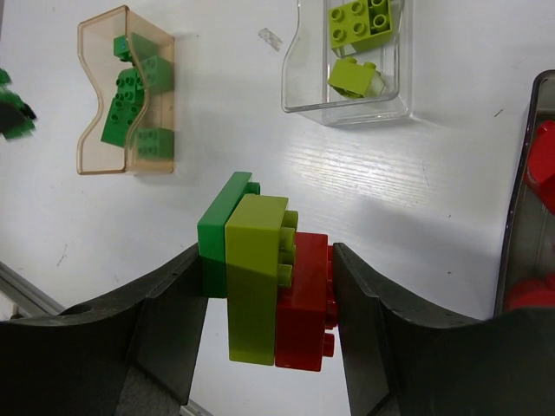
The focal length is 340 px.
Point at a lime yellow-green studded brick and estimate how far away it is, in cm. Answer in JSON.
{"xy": [261, 227], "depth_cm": 11.7}
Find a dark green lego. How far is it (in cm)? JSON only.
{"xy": [154, 142], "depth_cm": 35.2}
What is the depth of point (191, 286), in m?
0.115
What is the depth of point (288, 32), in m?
0.309
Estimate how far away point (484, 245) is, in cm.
23.6
